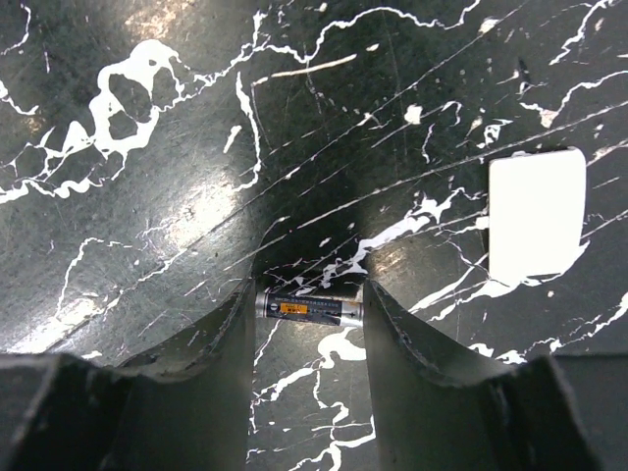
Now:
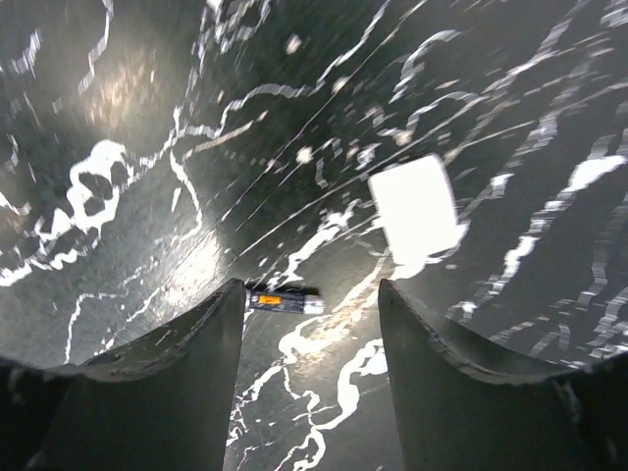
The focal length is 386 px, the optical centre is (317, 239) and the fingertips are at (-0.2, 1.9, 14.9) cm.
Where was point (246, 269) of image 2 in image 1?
[300, 247]
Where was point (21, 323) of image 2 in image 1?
[6, 256]
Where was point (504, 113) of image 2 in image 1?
out of view
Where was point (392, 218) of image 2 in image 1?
[501, 220]
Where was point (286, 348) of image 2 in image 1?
[325, 350]
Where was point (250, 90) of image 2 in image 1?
[364, 10]
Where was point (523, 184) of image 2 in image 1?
out of view
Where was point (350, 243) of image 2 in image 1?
[439, 241]
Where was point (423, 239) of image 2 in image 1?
[530, 255]
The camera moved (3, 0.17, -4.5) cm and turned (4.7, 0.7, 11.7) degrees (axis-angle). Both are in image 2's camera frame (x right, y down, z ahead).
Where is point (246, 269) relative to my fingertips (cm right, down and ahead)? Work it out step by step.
In image 1: (300, 247)
Lens distortion: small
With the camera's turn undone = (300, 247) rotated by (-4.7, -0.7, -11.7) degrees = (300, 282)
Shift in x = 300 - 246 = 54 px
Pixels from centre = 300 - 317 = -17 px
Depth = (focal length × move right - pixels from centre × move ahead) / shift = (386 × 3 - (-17) × (-4.5)) / 54 = (1158 - 76.5) / 54 = 1081.5 / 54 = 20.0 cm
Right of the camera = (x - centre x) × depth / focal length = (246 - 317) × 20.0 / 386 = -3.7 cm
Down from the camera = (y - centre y) × depth / focal length = (269 - 239) × 20.0 / 386 = 1.6 cm
From the fingertips = (right, down, depth) - fingertips = (-3.7, 1.6, 20.0) - (-0.2, 1.9, 14.9) = (-3.5, -0.3, 5.1) cm
If I closed now, would that point be between the fingertips? no
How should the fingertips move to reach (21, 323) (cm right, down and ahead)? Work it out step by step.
In image 1: (6, 256)
Lens distortion: small
With the camera's turn undone = (6, 256) rotated by (-4.7, -0.7, -11.7) degrees = (7, 353)
Shift in y = 353 - 323 = 30 px
Pixels from centre = 353 - 239 = 114 px
Depth = (focal length × move down - pixels from centre × move ahead) / shift = (386 × 0.17 - 114 × (-4.5)) / 30 = (65.62 - (-513)) / 30 = 578.62 / 30 = 19.3 cm
Right of the camera ≈ -15.1 cm
Down from the camera ≈ 4.2 cm
From the fingertips = (right, down, depth) - fingertips = (-15.1, 4.2, 19.3) - (-0.2, 1.9, 14.9) = (-14.9, 2.3, 4.4) cm
If I closed now, would that point be between the fingertips? no
